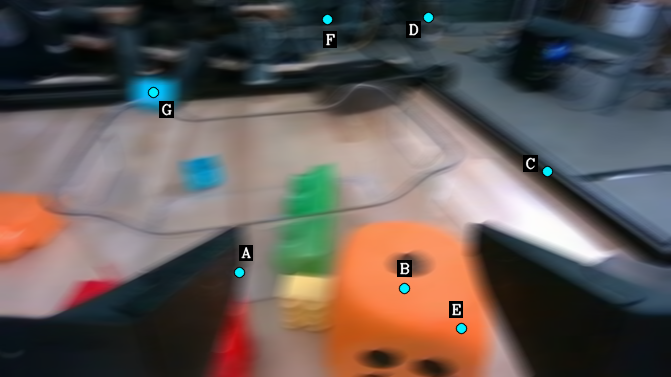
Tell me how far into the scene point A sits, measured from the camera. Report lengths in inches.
About 3.9 in.

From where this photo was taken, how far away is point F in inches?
About 152.9 in.

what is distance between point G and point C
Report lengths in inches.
About 16.9 in.

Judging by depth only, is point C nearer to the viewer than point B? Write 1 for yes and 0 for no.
0

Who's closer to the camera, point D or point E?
Point E.

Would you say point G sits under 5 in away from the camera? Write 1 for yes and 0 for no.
0

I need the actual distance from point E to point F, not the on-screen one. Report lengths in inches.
About 166.2 in.

